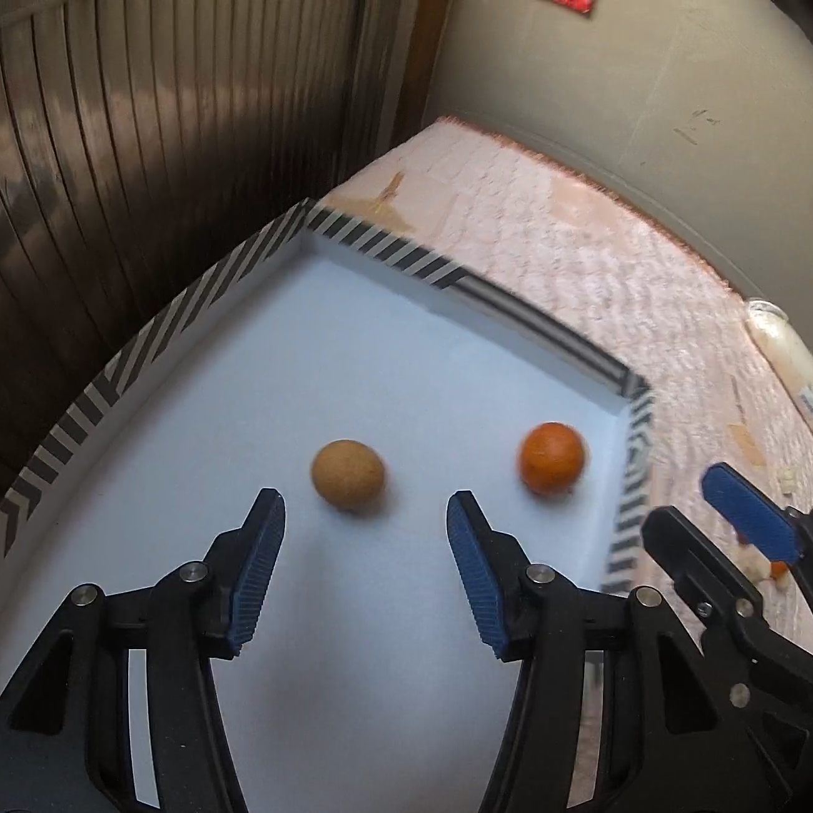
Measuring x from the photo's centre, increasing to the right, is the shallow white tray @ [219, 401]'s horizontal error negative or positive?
Negative
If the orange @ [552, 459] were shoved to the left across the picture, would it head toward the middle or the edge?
The middle
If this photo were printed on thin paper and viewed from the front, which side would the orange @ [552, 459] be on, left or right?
Right
